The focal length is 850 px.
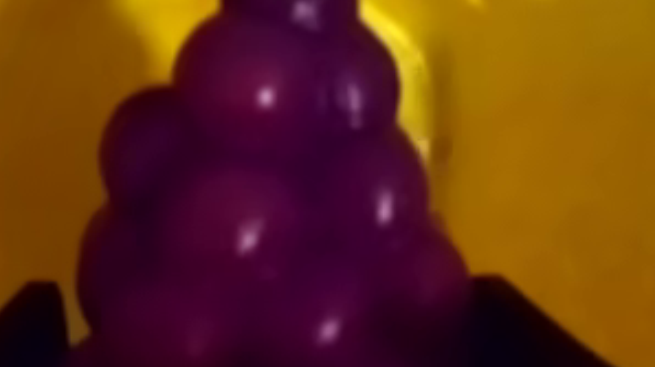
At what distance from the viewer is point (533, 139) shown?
219mm

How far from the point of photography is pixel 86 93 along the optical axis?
220 millimetres

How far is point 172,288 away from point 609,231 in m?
0.125

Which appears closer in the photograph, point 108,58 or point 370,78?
point 370,78

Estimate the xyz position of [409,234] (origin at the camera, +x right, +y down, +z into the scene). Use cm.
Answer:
(1.1, 0.7, 11.7)

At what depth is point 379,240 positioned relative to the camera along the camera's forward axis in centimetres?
11.4

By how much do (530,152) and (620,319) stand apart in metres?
0.051

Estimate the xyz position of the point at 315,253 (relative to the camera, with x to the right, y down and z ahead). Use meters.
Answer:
(-0.002, 0.009, 0.111)

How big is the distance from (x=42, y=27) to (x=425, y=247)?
0.139 meters

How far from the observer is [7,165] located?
0.217 m

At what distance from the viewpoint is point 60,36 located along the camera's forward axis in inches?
8.50

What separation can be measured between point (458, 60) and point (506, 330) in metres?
0.135

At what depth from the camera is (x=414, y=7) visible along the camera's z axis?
235 mm

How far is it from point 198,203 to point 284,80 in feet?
0.064

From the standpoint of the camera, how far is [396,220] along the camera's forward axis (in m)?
0.116

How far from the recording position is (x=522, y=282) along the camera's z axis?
22.7 centimetres

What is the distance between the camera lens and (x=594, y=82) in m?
0.195

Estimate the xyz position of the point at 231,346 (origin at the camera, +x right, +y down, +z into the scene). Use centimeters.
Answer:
(-1.2, 2.1, 10.7)

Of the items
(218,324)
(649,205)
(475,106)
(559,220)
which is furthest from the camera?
(475,106)

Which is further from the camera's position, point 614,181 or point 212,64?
point 614,181

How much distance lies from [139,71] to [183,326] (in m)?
0.130

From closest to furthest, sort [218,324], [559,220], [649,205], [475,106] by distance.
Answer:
[218,324], [649,205], [559,220], [475,106]
